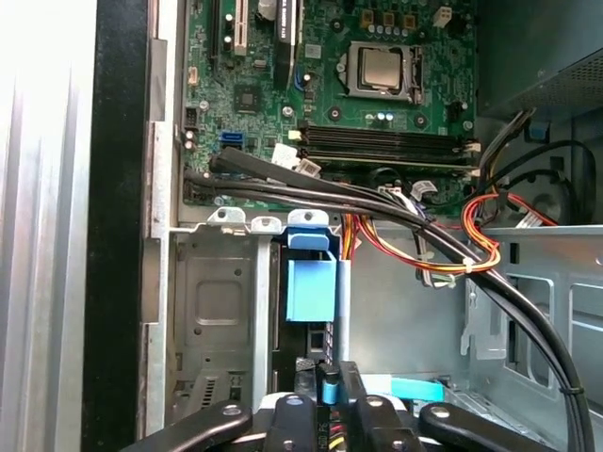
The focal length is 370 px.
[INFO] nearer of the drive cage at 212,312 and the point at 100,193: point at 100,193
[INFO] further back: the point at 416,285 or the point at 232,210: point at 416,285
[INFO] sensor-to-disk at 311,287 distance (mm): 159
